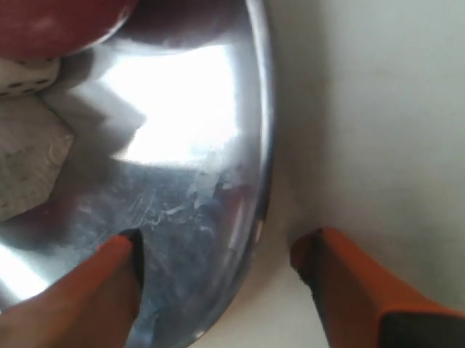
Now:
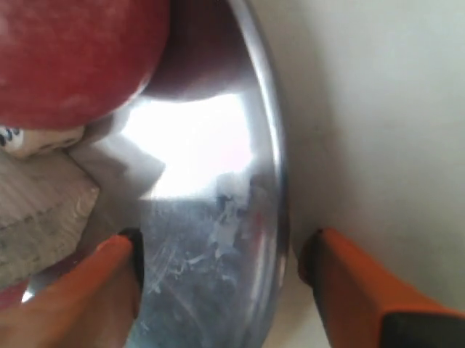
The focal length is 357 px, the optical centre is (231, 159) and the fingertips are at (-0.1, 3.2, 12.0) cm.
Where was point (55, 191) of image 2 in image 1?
[26, 134]
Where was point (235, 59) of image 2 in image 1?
[227, 4]
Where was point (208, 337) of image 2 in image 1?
[182, 286]
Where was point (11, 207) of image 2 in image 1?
out of view
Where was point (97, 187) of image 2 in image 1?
[72, 134]
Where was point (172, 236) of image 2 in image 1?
[149, 186]
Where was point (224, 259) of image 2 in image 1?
[203, 209]
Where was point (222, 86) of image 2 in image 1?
[211, 34]
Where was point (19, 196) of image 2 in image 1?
out of view
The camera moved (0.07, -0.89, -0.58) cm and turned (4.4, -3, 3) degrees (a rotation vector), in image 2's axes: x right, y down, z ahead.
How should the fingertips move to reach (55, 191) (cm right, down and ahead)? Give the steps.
In image 1: (26, 134)
Lens distortion: small
With the camera's turn undone = (26, 134) rotated by (-4.4, 3, -3) degrees = (50, 172)
Shift in y = 172 - 191 = -19 px
Pixels from centre = 172 - 159 = 13 px
Depth = (focal length * move down - pixels from centre * move ahead) / shift = (357 * (-0.89) - 13 * (-0.58)) / (-19) = (-317.73 - (-7.54)) / (-19) = -310.19 / (-19) = 16.3 cm
Right of the camera = (x - centre x) * depth / focal length = (55 - 231) * 16.3 / 357 = -8.0 cm
Down from the camera = (y - centre y) * depth / focal length = (191 - 159) * 16.3 / 357 = 1.5 cm
Offset = (right, down, depth) - fingertips = (-8.0, 1.5, 16.3) - (-0.1, 3.2, 12.0) = (-7.9, -1.7, 4.3) cm
Between the fingers? no
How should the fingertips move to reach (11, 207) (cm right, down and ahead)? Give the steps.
In image 1: out of view, so can't triangulate
Depth: about 14.9 cm
Right of the camera: about -9.0 cm
Down from the camera: about 2.0 cm
Offset = (right, down, depth) - fingertips = (-9.0, 2.0, 14.9) - (-0.1, 3.2, 12.0) = (-8.9, -1.2, 2.9) cm
Between the fingers? no
